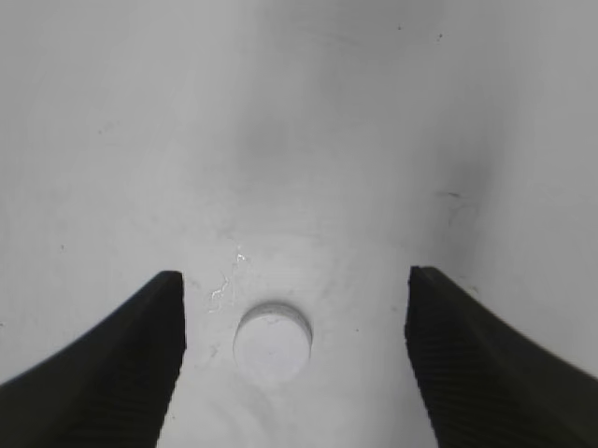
**Question:** What's the actual width across the cap?
**Answer:** 0.040 metres

